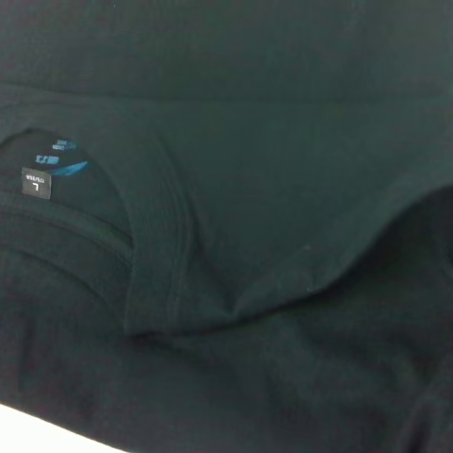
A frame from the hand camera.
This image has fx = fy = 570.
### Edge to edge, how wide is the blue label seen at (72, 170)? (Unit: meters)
0.02

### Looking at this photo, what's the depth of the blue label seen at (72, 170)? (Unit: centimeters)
30

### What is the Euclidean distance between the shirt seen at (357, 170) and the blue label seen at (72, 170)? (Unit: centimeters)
15

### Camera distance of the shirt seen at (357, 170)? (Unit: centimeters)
25

